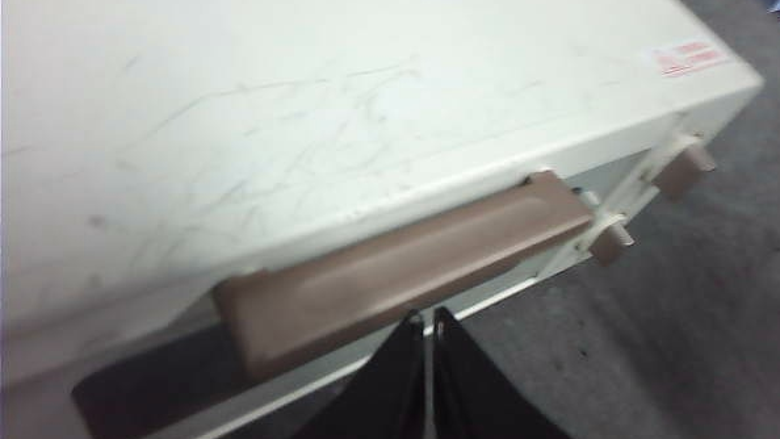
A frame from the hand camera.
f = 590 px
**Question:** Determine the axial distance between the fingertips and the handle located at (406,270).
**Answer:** 55 millimeters

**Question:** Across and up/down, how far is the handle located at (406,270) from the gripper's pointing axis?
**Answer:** Left: 7 millimeters, then down: 21 millimeters

